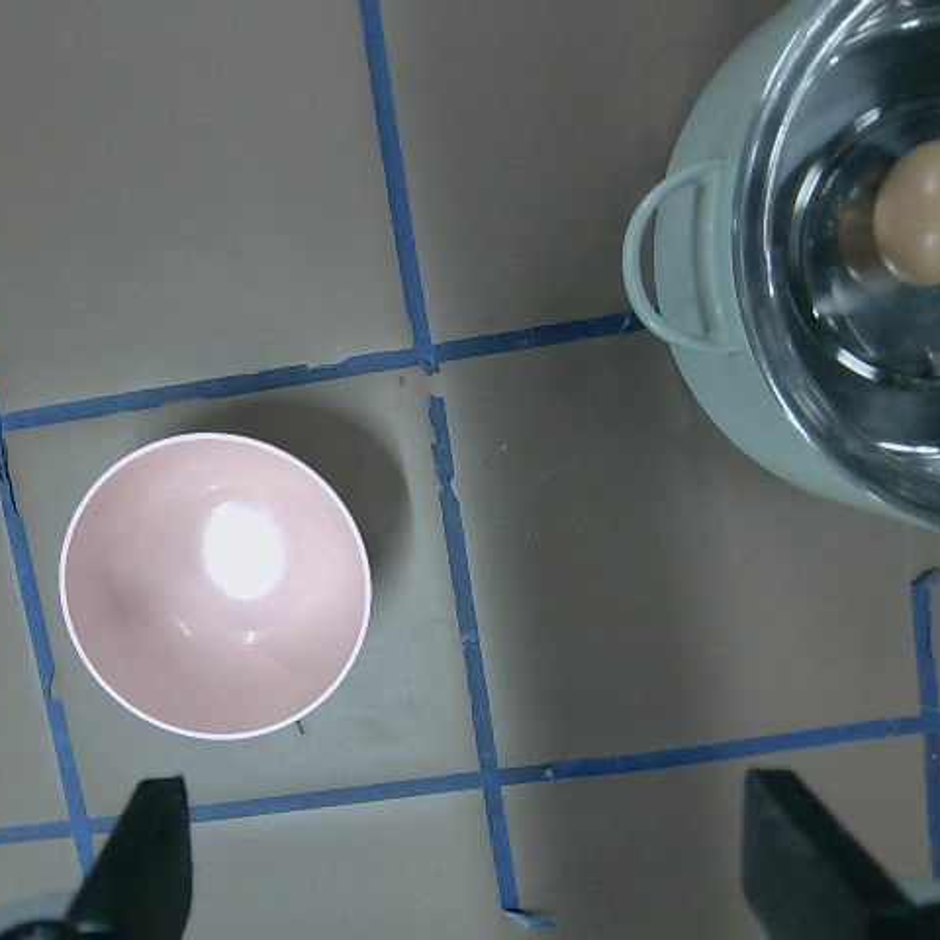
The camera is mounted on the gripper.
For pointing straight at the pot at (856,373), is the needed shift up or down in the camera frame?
up
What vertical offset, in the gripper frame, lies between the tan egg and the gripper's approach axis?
up: 139 millimetres
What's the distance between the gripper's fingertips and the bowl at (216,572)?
349 millimetres
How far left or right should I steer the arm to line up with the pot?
right: 200 millimetres
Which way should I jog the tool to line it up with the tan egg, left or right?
right
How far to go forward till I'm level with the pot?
259 millimetres
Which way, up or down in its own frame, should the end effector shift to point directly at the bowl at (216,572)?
down
